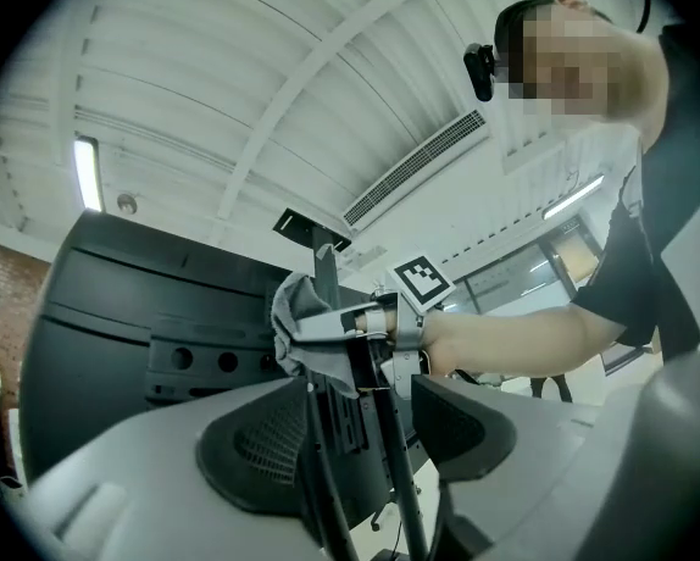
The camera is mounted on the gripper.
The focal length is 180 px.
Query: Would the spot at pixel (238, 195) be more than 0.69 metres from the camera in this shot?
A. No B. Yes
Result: B
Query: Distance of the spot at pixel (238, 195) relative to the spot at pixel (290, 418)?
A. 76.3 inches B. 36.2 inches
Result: A
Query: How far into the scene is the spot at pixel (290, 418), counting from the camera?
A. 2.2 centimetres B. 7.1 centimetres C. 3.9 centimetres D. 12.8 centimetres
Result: B
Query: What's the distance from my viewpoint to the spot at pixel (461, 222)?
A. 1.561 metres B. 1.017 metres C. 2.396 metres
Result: C
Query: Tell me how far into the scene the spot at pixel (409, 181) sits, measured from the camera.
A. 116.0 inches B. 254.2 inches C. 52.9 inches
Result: C
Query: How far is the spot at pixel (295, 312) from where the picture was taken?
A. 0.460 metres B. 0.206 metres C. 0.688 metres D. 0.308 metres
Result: B
